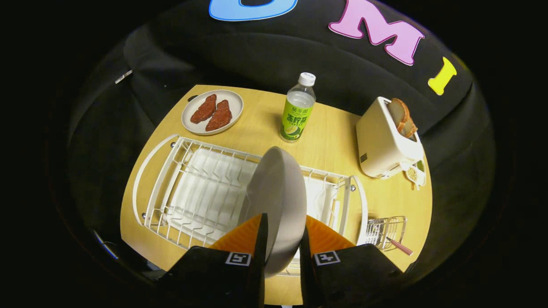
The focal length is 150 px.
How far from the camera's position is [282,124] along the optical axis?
0.350 meters

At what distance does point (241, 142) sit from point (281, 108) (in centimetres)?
18.8

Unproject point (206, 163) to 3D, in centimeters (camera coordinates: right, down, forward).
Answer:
(-16.2, 2.5, 32.8)

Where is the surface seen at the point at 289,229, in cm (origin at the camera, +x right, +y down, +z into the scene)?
(1.0, 6.1, 9.0)

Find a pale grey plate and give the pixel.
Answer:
(279, 200)

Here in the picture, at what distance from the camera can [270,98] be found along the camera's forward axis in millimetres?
474

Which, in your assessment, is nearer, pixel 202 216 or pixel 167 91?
pixel 202 216

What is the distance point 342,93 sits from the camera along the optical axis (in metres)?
0.484

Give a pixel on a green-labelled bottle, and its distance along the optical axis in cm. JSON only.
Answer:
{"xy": [298, 108], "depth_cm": 27.4}

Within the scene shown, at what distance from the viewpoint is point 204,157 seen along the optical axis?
334mm

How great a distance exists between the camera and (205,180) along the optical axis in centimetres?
30.8

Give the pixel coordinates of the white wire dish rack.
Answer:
(193, 191)

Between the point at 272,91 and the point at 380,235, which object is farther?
the point at 272,91

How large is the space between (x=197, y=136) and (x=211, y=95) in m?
0.179

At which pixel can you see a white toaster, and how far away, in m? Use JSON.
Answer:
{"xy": [387, 140], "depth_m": 0.255}

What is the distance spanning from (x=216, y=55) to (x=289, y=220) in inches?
24.54

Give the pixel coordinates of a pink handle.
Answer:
[399,246]

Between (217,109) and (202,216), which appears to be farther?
(217,109)

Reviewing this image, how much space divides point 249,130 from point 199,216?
0.286 metres

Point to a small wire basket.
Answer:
[387, 232]

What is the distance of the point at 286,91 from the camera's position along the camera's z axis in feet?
1.762

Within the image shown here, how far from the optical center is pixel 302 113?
0.937 feet

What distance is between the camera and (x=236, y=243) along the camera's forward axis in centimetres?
8.3
